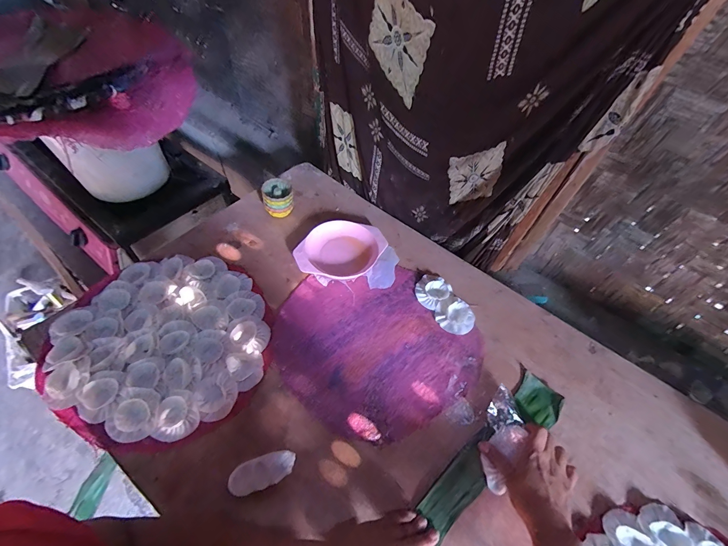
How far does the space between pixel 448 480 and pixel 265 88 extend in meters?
1.126

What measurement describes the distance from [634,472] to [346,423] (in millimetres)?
442

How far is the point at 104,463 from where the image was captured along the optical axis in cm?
121.4

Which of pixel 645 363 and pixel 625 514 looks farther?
pixel 645 363

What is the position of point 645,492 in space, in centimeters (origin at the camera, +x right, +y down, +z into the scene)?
(41.3, 32.3, 47.5)

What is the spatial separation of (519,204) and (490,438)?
0.387 m

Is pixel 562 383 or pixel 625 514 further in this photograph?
pixel 562 383

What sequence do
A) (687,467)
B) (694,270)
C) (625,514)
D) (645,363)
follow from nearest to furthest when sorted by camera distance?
(625,514) < (687,467) < (694,270) < (645,363)

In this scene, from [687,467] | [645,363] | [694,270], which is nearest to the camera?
[687,467]

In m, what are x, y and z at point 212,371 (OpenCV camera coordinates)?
(-0.240, 0.156, 0.513)

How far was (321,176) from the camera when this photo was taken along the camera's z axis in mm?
813

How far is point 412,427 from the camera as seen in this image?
1.655 feet

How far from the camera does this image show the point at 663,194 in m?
0.554

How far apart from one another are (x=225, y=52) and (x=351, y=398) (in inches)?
44.04

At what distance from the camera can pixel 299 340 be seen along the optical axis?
56.4 centimetres

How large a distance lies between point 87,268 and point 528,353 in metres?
1.100

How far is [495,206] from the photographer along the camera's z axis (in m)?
0.592

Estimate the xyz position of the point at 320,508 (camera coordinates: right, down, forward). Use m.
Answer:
(-0.059, 0.320, 0.439)

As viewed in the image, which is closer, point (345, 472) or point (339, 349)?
point (345, 472)

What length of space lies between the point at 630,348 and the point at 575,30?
0.639m

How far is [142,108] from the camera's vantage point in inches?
23.39

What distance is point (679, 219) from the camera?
22.18 inches

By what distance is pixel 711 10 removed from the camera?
34.2cm
